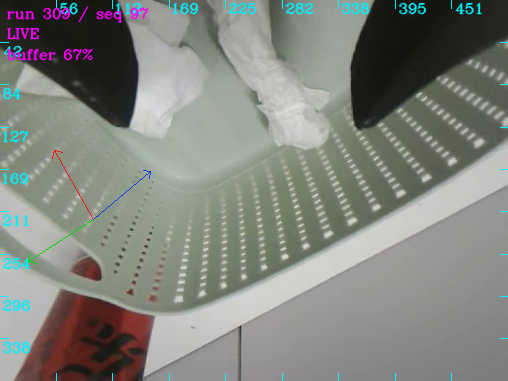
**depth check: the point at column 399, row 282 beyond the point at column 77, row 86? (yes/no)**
Yes.

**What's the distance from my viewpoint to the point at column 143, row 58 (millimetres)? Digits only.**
197

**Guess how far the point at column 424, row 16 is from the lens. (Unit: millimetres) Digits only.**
75

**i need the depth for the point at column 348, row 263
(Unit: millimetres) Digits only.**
296

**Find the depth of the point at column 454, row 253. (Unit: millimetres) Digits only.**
278

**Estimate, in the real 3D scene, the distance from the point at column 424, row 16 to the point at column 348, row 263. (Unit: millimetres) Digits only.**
240

